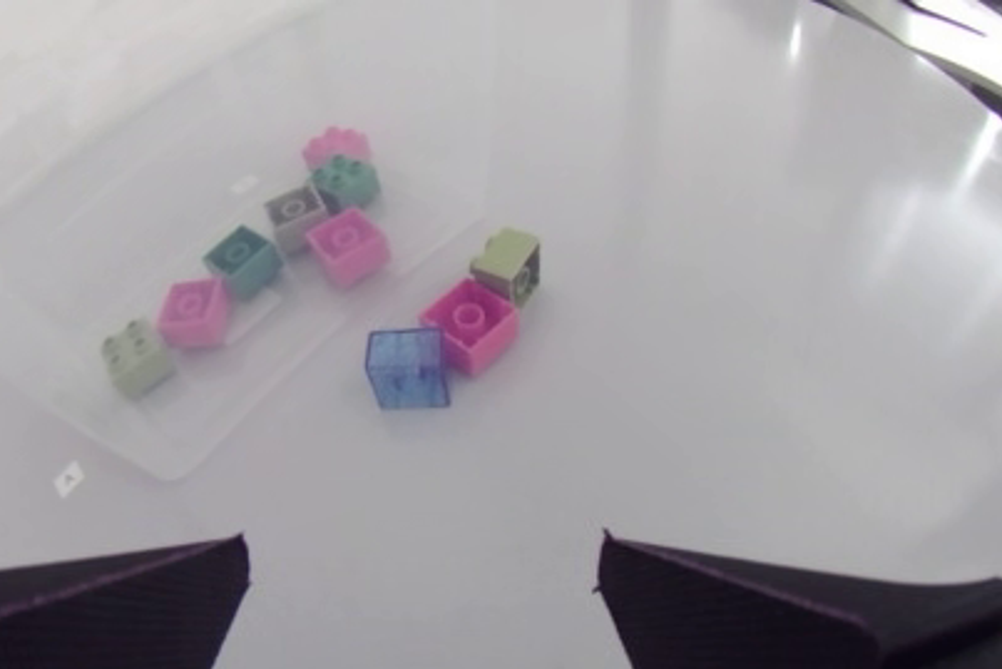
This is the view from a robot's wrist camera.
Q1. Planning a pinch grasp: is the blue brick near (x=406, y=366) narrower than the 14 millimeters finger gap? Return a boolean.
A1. false

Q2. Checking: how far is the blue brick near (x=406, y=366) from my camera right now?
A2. 226 millimeters

